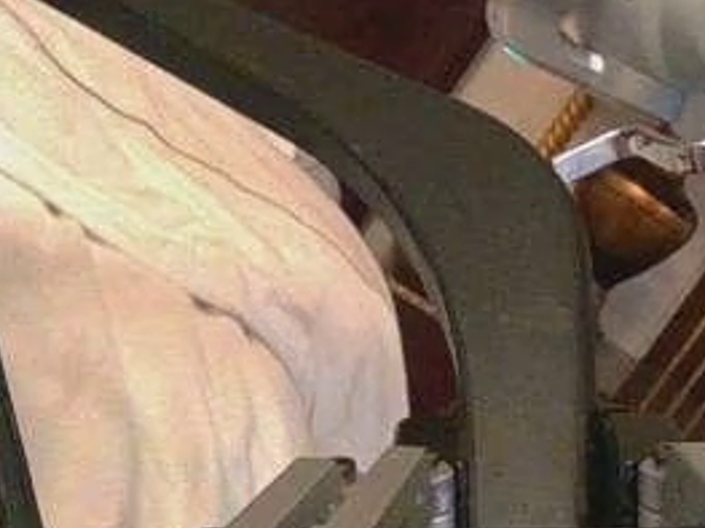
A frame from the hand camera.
How much distance separates the camera from the point at (387, 38)?
A) 185.0 cm B) 361.8 cm C) 707.6 cm D) 94.6 cm
A) 185.0 cm
How much distance separates the camera from the point at (108, 360)?
A) 29.6 cm B) 61.9 cm C) 129.4 cm
B) 61.9 cm
How much distance separates the camera from the point at (97, 473)?
A) 33.6 cm B) 52.0 cm
B) 52.0 cm
How much distance separates the camera from the point at (387, 360)?
A) 86.7 cm B) 51.2 cm C) 30.3 cm D) 146.6 cm
A) 86.7 cm
